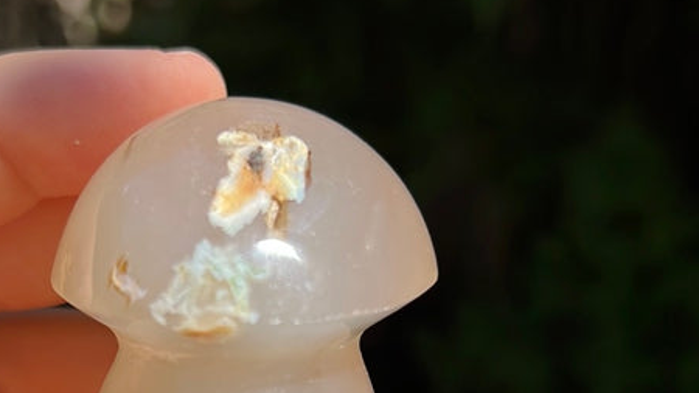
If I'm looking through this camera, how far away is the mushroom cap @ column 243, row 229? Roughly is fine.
The depth is 17 cm.
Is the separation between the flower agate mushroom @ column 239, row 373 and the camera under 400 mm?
Yes
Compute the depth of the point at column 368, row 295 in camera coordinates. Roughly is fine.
Somewhere near 17 cm.
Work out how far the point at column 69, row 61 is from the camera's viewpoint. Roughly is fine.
I'd say 21 cm.
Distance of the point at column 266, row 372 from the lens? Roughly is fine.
About 17 cm from the camera.
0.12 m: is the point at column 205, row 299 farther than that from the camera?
Yes
